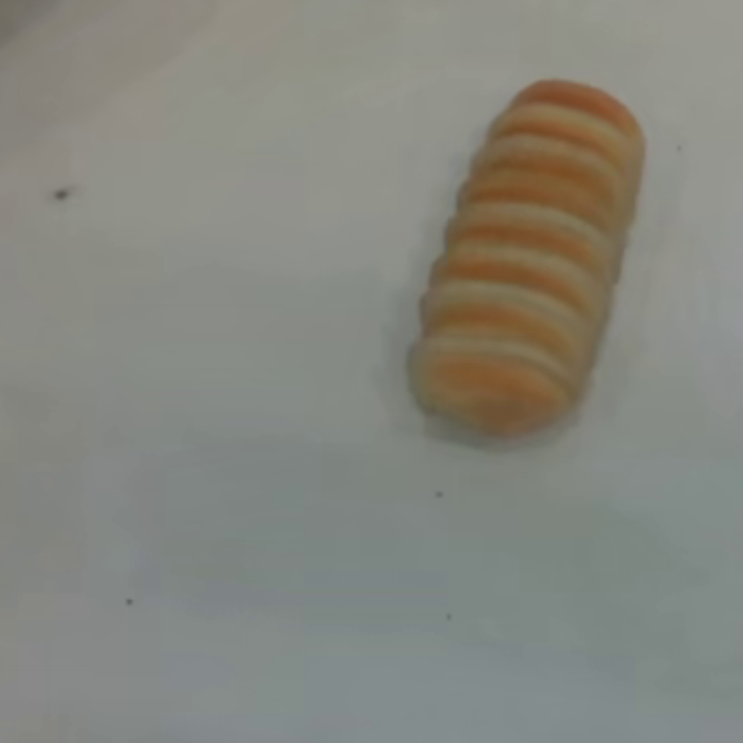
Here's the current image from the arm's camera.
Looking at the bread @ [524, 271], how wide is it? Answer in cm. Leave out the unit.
6.1
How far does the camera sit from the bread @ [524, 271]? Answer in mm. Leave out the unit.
458
